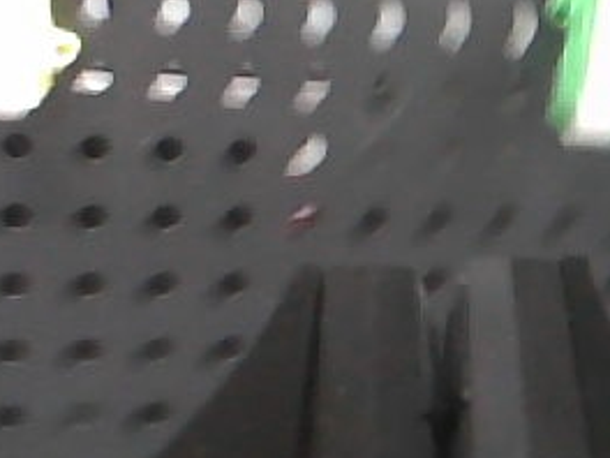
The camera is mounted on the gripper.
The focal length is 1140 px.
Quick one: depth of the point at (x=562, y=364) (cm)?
I'd say 9.5 cm.
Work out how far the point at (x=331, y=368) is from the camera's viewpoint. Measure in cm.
The point at (x=331, y=368) sits about 9.7 cm away.
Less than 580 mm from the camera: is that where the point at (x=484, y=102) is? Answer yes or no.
yes
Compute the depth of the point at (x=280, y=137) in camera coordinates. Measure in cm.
It's about 27.0 cm away.
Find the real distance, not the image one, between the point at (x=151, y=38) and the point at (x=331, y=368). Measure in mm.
Roughly 173 mm in a straight line.
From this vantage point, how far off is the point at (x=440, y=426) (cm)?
It's about 9.2 cm away.
